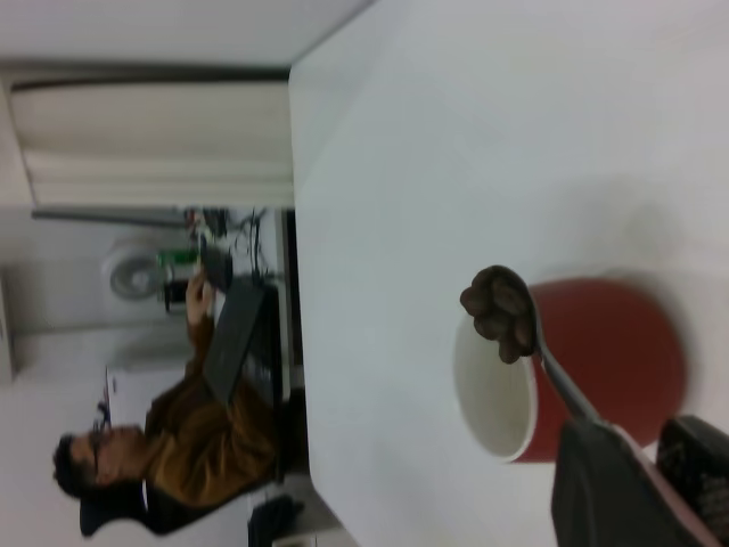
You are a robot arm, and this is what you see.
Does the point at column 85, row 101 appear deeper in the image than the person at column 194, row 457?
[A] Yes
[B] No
B

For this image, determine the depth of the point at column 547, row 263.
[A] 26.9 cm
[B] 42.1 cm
B

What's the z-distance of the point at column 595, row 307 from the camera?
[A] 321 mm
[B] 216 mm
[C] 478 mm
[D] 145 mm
A

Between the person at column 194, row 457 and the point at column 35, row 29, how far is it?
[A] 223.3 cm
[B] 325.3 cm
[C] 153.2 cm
C

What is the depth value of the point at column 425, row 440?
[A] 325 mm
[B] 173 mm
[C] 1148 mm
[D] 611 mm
D

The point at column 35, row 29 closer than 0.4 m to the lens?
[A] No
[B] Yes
A

